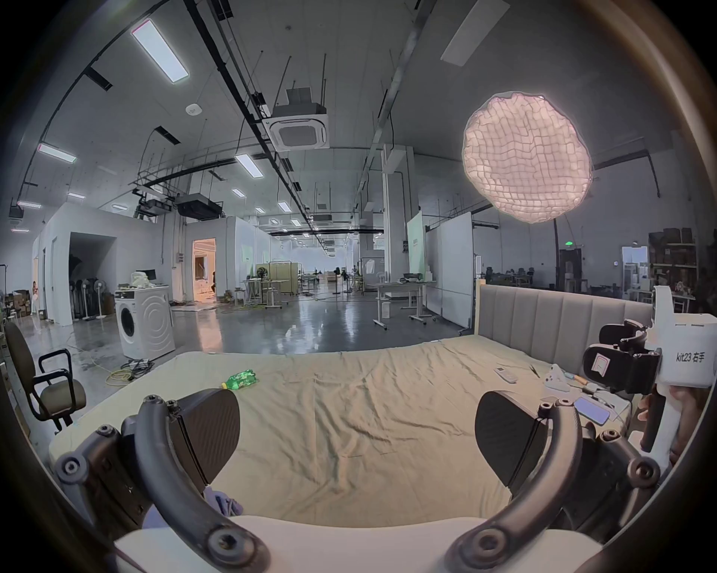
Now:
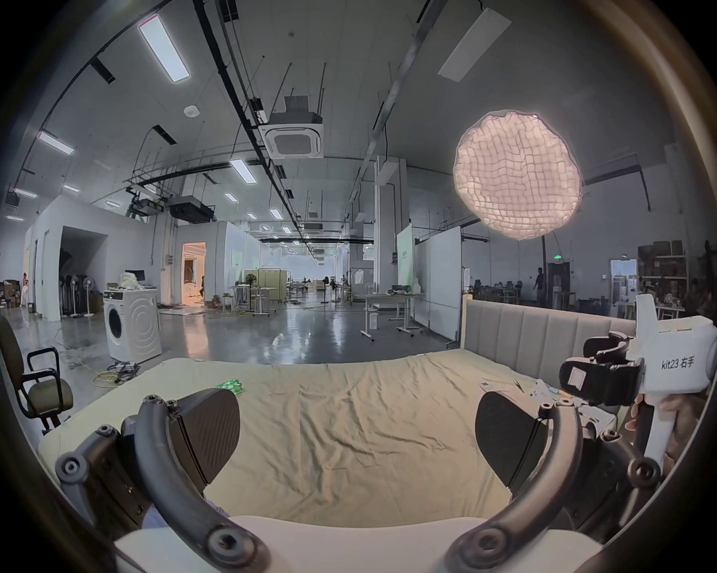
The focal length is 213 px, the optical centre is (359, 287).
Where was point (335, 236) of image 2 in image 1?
[345, 226]
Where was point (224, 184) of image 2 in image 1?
[231, 179]
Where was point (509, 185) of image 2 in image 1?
[518, 168]
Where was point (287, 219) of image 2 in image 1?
[296, 212]
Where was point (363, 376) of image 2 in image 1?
[378, 363]
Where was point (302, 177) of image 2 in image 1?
[309, 168]
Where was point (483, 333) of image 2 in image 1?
[497, 318]
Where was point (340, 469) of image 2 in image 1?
[356, 457]
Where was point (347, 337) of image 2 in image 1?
[359, 326]
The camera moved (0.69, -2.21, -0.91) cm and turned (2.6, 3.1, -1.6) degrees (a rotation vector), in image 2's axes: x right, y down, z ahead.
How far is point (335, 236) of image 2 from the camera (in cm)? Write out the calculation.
Match in image 1: (345, 226)
Lens distortion: small
Without the rotation = (345, 226) rotated by (-2.6, -3.1, 1.6) degrees = (335, 236)
Parallax in x = 335 - 335 = 0 px, too small to triangulate
Depth by eye ≈ 789.9 cm
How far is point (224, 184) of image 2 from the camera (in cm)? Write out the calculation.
Match in image 1: (231, 179)
Lens distortion: too large to triangulate
Depth by eye ≈ 620.7 cm
